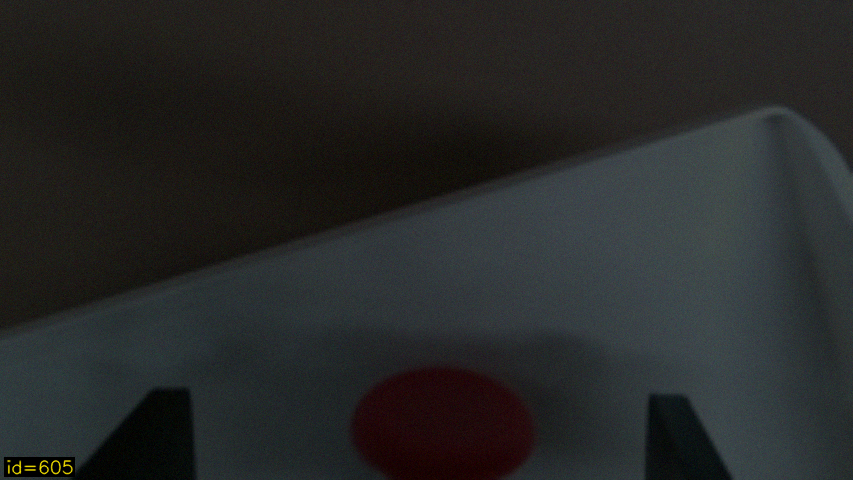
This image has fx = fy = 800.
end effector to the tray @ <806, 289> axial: 1.0 inches
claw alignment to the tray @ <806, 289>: 3.4 inches to the right / 0.7 inches up
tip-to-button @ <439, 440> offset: 0.1 inches to the right / 0.3 inches down / 0.2 inches forward
